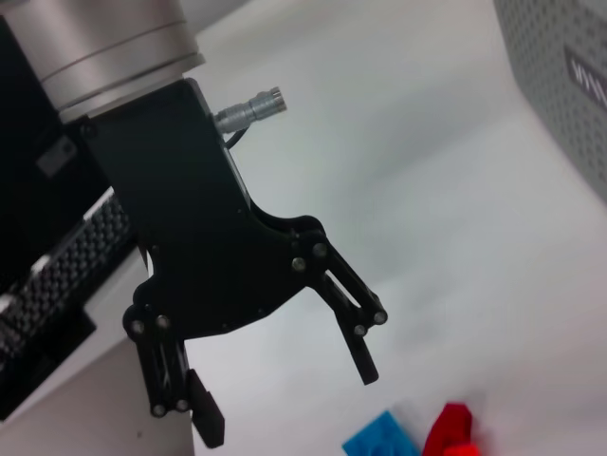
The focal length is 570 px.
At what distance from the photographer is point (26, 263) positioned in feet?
2.510

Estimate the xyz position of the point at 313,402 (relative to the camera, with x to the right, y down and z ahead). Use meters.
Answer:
(0.002, 0.101, 0.341)

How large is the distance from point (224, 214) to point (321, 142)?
285 millimetres

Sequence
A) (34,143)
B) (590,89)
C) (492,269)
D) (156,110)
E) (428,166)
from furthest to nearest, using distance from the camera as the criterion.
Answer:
(34,143) → (428,166) → (492,269) → (590,89) → (156,110)

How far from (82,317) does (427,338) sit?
61.3cm

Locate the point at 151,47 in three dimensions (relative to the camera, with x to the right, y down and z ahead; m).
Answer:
(-0.048, -0.056, 0.175)

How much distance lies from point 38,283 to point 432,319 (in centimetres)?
70.9

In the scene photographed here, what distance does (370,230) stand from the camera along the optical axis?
39.6 centimetres

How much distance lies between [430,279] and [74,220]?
0.587 metres

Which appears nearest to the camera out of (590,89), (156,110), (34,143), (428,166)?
(156,110)

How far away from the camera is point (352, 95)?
490 mm

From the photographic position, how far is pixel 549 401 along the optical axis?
11.17 inches

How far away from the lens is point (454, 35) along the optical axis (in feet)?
1.558

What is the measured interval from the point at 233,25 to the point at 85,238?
1.348 ft

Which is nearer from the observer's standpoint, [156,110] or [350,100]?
[156,110]

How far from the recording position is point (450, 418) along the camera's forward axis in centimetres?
28.7

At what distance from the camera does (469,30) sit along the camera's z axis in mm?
470

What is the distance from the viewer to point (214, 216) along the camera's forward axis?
19.9 centimetres

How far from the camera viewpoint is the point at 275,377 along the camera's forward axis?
0.362m

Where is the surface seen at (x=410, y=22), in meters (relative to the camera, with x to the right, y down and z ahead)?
(0.089, -0.185, 0.514)

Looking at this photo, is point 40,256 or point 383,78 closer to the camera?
point 383,78

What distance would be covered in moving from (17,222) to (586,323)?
0.666 metres

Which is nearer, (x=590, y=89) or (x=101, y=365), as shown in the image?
(x=590, y=89)
